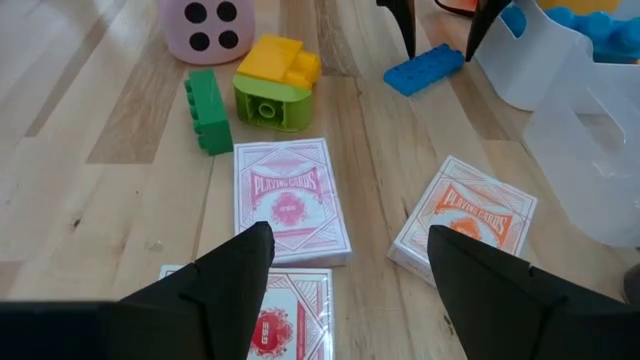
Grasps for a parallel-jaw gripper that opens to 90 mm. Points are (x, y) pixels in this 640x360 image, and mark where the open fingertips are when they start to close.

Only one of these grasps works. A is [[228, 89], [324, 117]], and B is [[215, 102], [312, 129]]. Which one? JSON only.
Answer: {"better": "A", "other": "blocked"}

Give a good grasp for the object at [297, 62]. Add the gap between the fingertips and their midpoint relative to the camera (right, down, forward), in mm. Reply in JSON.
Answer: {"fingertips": [[229, 80], [328, 96]], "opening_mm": 89, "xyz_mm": [-37, -82, 287]}

